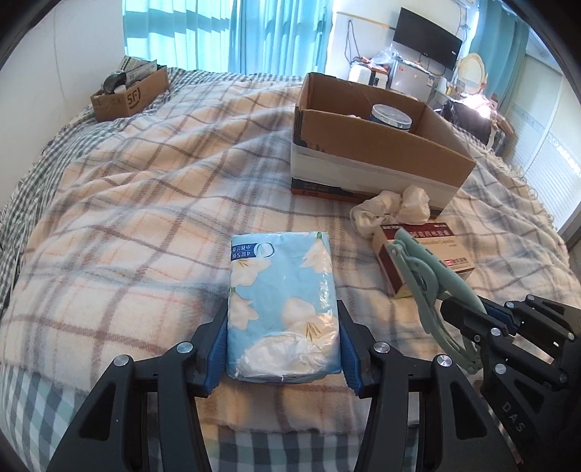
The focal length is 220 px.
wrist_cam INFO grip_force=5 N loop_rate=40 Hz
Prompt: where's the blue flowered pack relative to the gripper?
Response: It is between the two black fingers of the gripper at the bottom of the photo.

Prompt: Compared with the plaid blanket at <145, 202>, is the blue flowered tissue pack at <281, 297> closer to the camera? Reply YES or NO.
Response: YES.

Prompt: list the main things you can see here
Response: Blue flowered pack, cardboard boxes, crumpled paper, green looped object, plaid bedding, black grippers, curtains, dark screen

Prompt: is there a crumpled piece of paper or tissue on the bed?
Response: Yes, there is.

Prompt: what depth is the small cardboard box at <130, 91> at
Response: 35.7 centimetres.

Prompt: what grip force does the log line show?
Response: The log line shows a grip force of 5 N.

